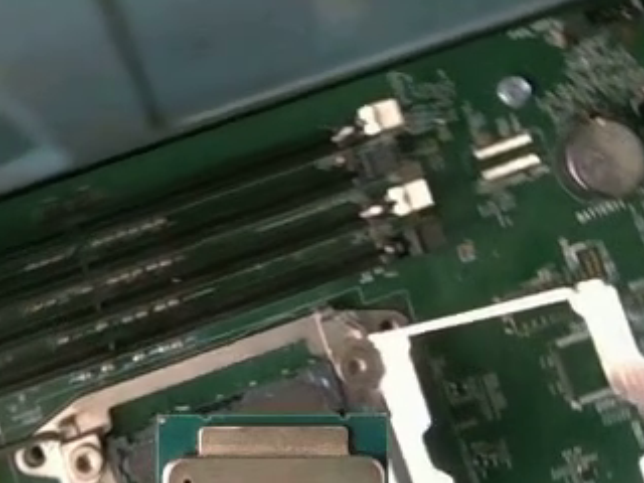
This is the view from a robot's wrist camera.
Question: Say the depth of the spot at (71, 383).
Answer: ~19.4 cm.

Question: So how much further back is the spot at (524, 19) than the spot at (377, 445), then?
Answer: ~6.0 cm.

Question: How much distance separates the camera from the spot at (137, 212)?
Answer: ~19.6 cm.

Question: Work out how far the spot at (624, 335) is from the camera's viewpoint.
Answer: ~16.0 cm.

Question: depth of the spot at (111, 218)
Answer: ~19.5 cm.

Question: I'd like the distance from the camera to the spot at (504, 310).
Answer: ~21.0 cm.

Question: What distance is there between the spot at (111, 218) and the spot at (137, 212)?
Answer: ~0.7 cm.

